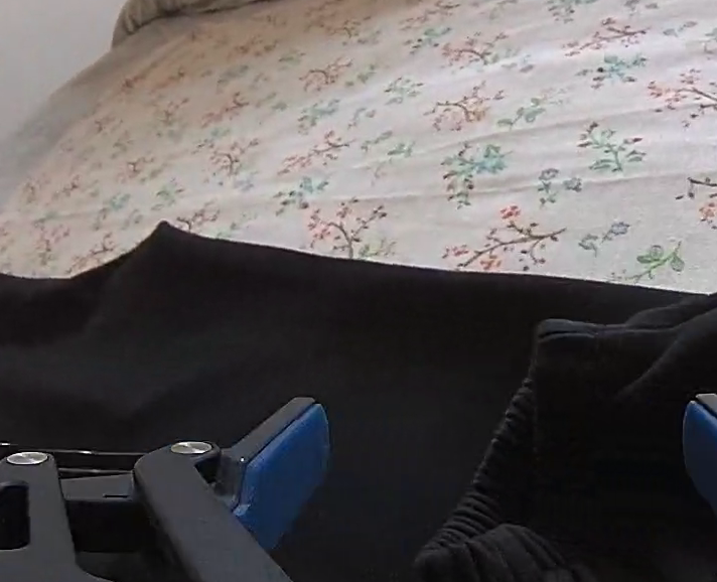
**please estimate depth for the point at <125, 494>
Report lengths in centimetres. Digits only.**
9.1

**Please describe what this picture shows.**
The picture shows black fabric with a gathered, ribbed-looking section lying on a pale sheet printed with small colorful sprigs, with a dark, blue-padded gripper in the foreground.

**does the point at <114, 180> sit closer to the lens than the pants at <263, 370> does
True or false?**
False.

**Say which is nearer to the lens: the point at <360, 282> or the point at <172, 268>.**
point at <360, 282>

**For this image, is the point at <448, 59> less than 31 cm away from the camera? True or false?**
False.

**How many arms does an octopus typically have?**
An octopus typically has eight arms.

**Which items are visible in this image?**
The visible items are a black garment, a pale sheet with a floral print, and parts of a dark gripper with blue pads.

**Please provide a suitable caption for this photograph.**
A gripper reaches toward a black garment laid on a floral sheet.

